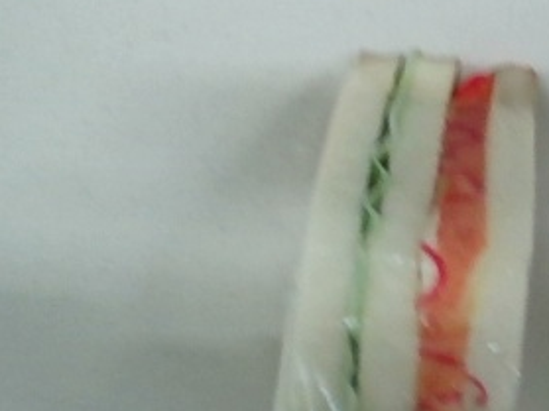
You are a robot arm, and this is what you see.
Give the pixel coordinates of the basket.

No basket visible

What depth would a depth sensor at the camera report for the sandwich @ x=406, y=378? (Unit: cm) Leave out the unit.

14.4

